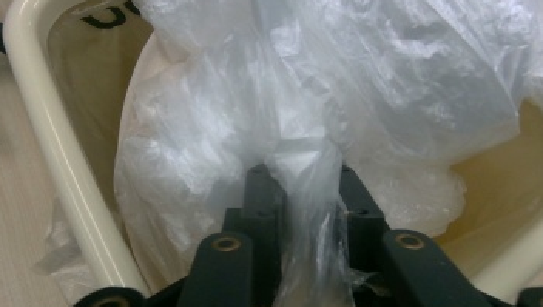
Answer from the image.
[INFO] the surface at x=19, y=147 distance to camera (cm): 23.8
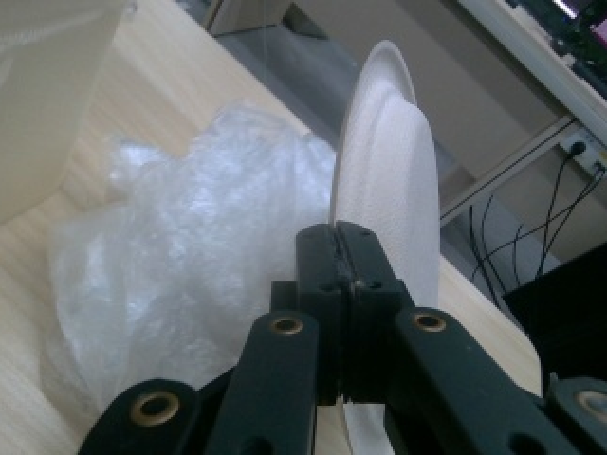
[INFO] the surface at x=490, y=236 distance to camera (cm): 186.0
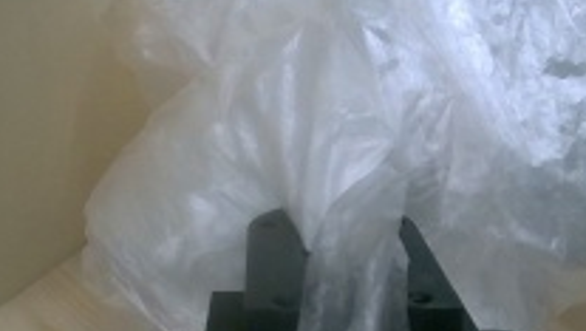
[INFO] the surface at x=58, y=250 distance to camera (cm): 18.7
